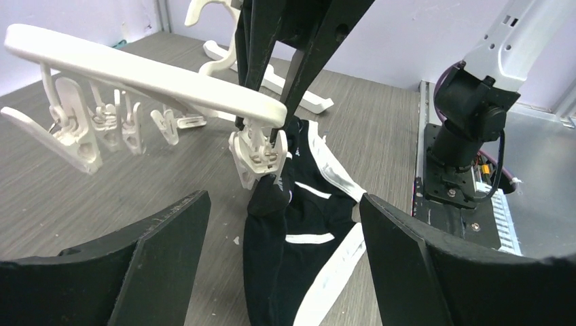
In this image, the depth of the point at (204,106) is roughly 13 cm.
The point at (145,29) sits 79 cm from the camera.
Relative to the camera, the point at (459,56) sits at a depth of 65 cm.
Going straight from the point at (311,183) to the point at (70,112) covers 30 cm.
Along the camera's viewing axis, the point at (70,112) is 15 cm out.
Measured from the camera, the point at (469,56) is 37 cm away.
Measured from the camera, the point at (297,282) is 30 cm away.
The image puts the point at (311,183) at a depth of 40 cm.
